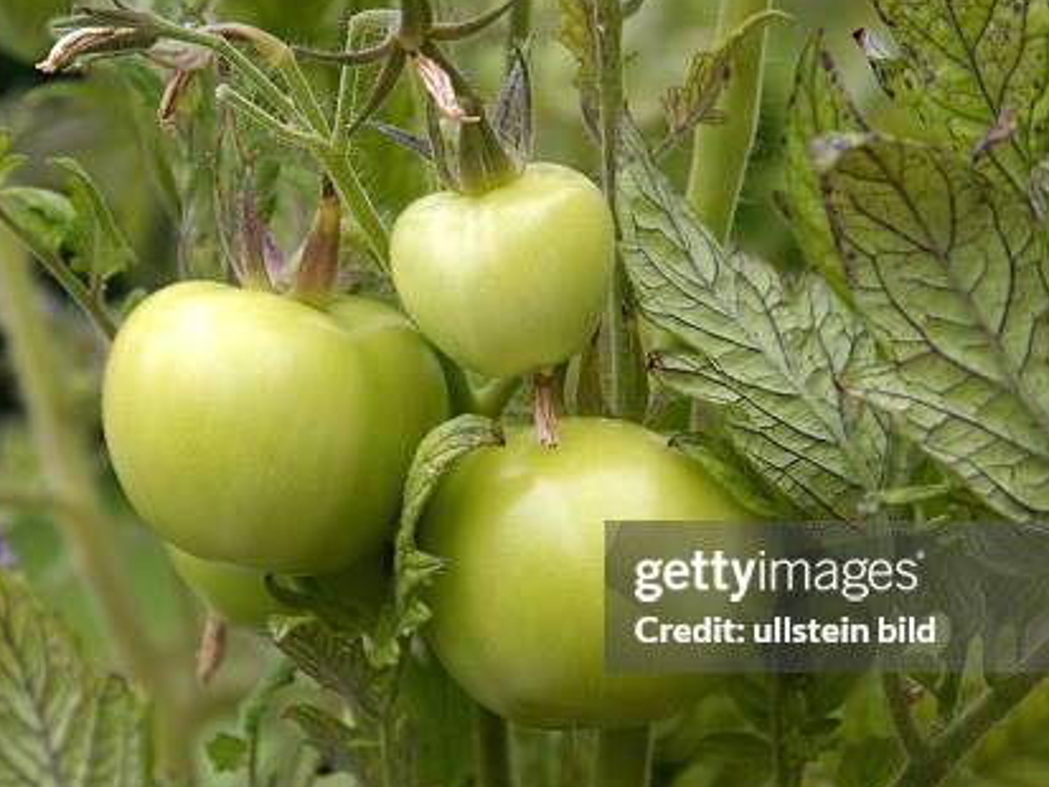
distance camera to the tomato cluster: 571 mm
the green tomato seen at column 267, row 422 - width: 63 mm
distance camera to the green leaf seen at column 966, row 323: 552 mm
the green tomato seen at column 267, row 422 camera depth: 561 mm
